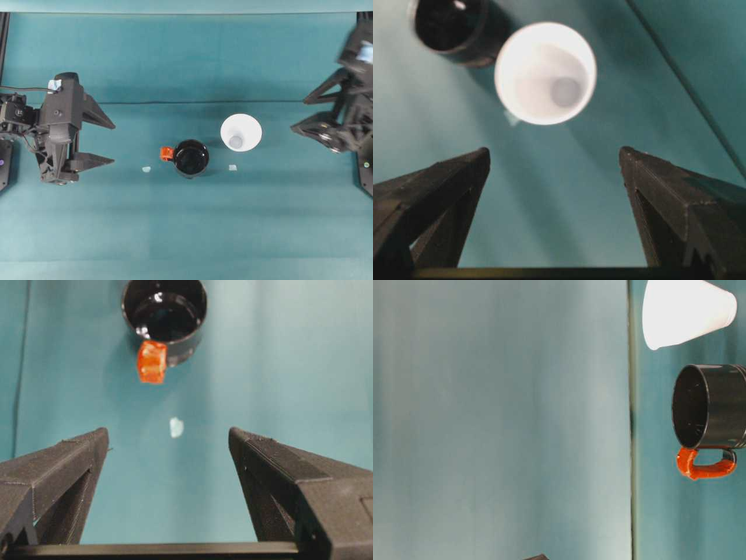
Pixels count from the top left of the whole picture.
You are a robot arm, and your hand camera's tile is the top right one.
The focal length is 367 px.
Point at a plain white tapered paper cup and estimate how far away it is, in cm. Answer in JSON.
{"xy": [545, 73], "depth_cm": 33.3}
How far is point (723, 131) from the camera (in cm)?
31.8
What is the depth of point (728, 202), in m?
0.068
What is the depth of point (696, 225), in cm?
6.4
